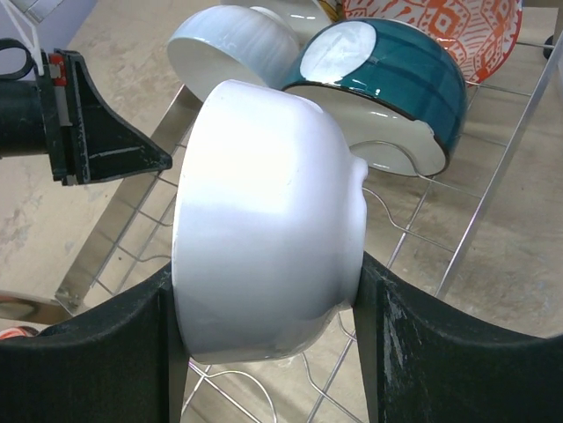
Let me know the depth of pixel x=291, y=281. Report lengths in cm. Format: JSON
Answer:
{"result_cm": 10.5}
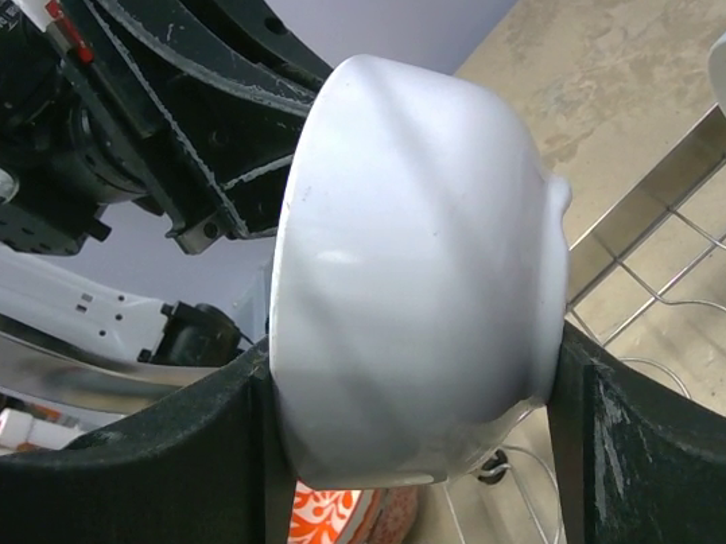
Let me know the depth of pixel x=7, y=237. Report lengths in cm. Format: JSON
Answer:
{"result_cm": 33.2}
